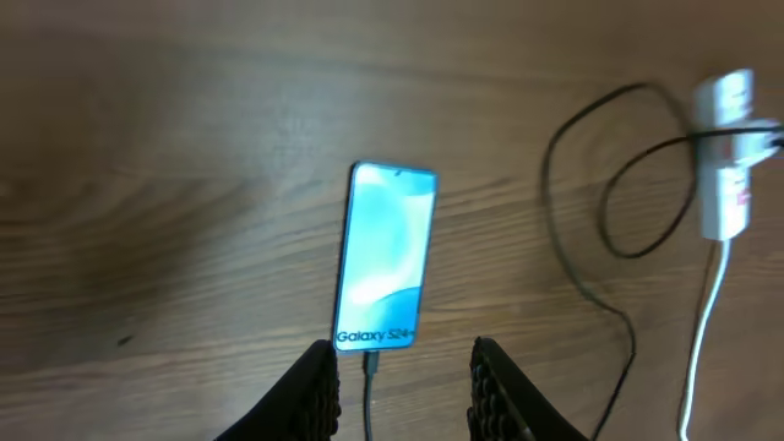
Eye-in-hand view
What's the camera depth reading for the phone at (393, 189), in cm? Roughly is fine.
The phone lies at roughly 33 centimetres from the camera.
Are the gripper and the phone aligned to within 3 centimetres?
no
